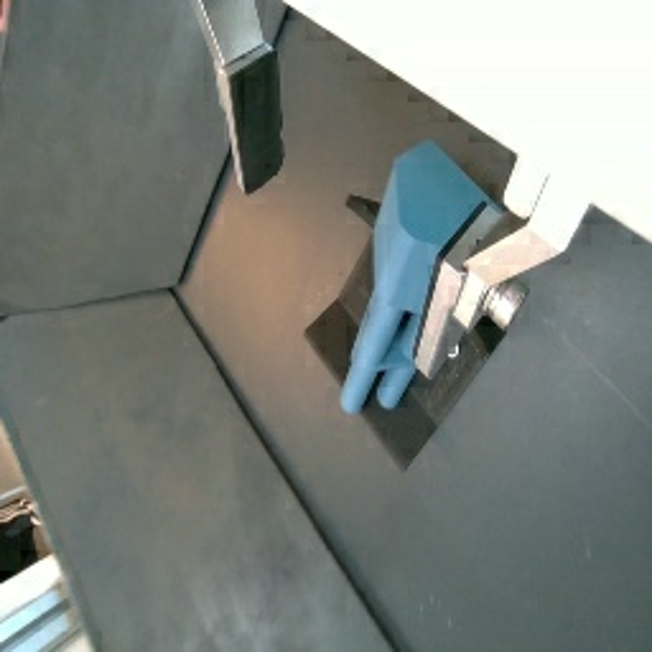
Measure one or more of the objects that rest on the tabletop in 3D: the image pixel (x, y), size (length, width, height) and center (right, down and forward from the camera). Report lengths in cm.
1. blue plastic object: [426, 202], [14.9, 4.3, 13.3], [5.3, -0.8, 26.7] cm

